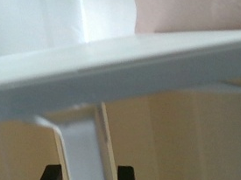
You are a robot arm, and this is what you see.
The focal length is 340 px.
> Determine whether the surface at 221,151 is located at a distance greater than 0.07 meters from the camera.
Yes.
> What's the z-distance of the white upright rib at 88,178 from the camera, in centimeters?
11.2 centimeters.
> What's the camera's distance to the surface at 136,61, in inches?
4.1 inches.
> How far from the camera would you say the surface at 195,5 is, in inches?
10.4 inches.
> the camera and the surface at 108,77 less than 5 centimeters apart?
No.
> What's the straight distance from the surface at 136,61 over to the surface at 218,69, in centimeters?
2.6 centimeters.
